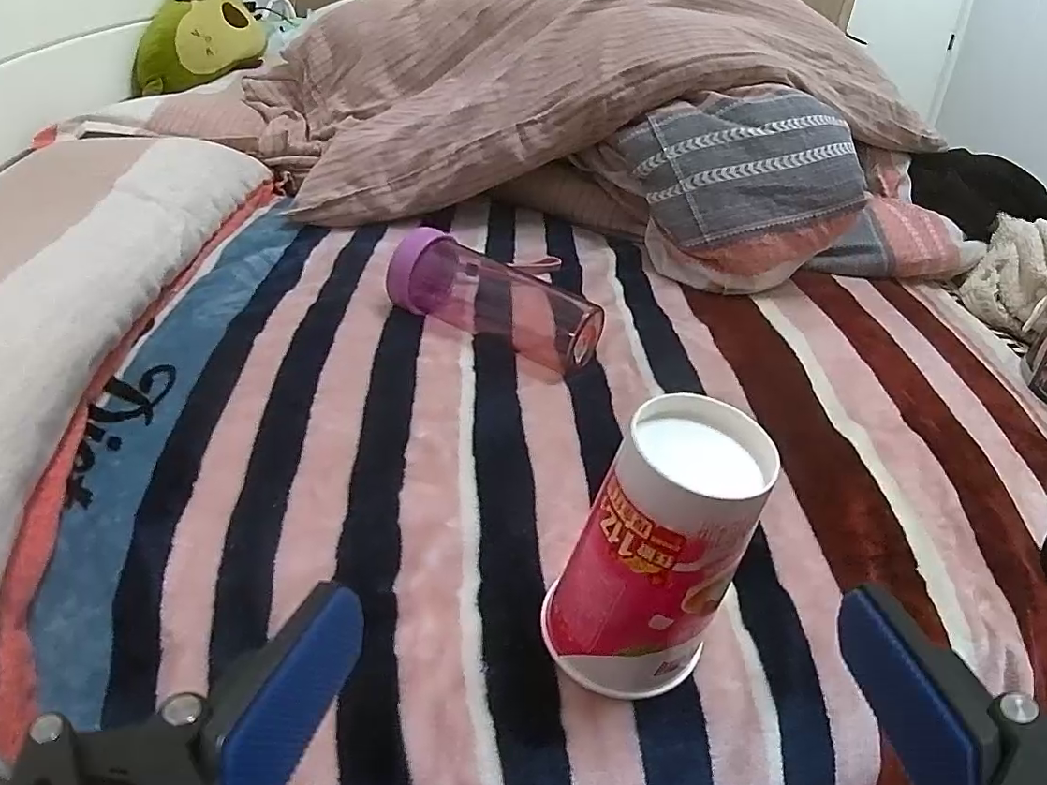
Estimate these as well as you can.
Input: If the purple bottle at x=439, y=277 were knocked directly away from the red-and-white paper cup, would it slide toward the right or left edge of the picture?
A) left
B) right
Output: A)
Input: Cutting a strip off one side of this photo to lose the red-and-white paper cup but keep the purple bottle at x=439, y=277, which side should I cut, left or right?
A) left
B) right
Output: B)
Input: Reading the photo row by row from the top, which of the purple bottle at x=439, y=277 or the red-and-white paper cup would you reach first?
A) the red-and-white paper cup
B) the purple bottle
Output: B)
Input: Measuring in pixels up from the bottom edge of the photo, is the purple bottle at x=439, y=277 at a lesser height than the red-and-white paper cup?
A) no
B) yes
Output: A)
